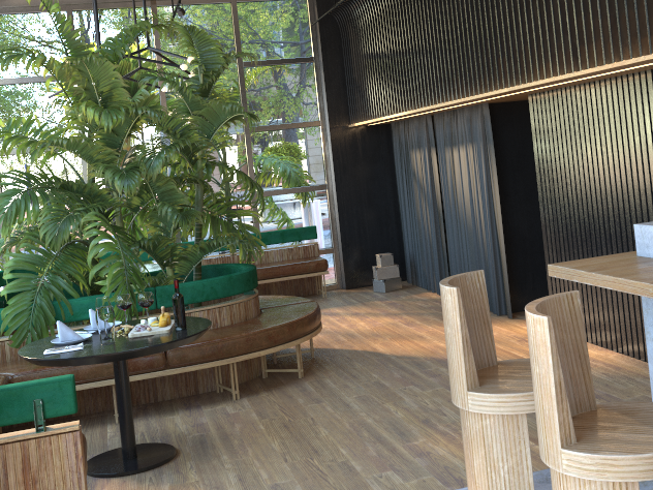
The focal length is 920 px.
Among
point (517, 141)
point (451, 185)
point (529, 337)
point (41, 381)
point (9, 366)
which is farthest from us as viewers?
point (451, 185)

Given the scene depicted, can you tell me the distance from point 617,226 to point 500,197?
2241 mm

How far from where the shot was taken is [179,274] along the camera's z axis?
7527 mm

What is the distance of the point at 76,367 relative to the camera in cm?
646

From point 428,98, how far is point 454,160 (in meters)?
1.02

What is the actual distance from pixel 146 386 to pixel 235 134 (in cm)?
498

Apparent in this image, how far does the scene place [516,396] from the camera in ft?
11.4

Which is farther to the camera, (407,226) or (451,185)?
(407,226)

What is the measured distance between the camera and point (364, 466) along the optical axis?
200 inches

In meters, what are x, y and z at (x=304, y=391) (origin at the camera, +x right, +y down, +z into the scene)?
(-0.15, 1.05, 6.85)

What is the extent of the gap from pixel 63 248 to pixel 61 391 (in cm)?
328

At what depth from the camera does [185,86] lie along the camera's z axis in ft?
25.5

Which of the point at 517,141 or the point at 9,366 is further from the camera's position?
the point at 517,141

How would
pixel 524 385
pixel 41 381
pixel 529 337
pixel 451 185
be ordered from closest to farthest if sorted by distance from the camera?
1. pixel 529 337
2. pixel 524 385
3. pixel 41 381
4. pixel 451 185

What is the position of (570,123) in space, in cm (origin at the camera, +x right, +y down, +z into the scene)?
(190, -94, 699)

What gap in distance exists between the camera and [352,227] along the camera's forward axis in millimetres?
11602

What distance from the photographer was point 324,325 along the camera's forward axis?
9396 millimetres

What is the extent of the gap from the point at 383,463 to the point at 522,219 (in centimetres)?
426

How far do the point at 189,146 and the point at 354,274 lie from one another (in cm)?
478

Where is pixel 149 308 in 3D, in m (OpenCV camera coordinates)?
(-1.30, 0.46, 7.02)

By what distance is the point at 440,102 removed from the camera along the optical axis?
836 cm

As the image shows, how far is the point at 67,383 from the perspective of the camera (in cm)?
415

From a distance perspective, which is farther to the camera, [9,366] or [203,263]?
[203,263]
